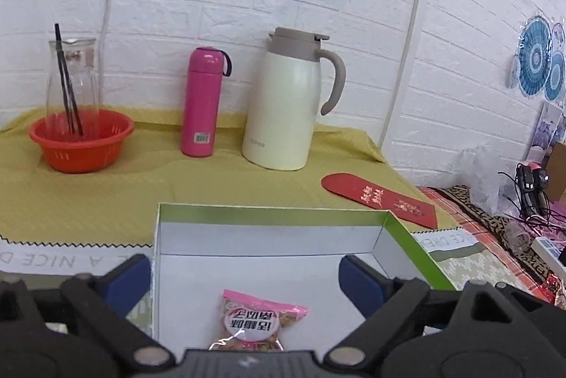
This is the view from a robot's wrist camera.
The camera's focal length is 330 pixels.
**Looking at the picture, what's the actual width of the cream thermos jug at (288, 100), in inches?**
5.9in

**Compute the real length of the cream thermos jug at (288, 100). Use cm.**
26.5cm

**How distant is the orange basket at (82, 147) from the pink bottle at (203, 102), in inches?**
9.1in

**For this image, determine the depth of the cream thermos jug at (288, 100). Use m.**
0.580m

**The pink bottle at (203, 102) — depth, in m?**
0.582m

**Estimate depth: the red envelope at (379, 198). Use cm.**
58.0cm

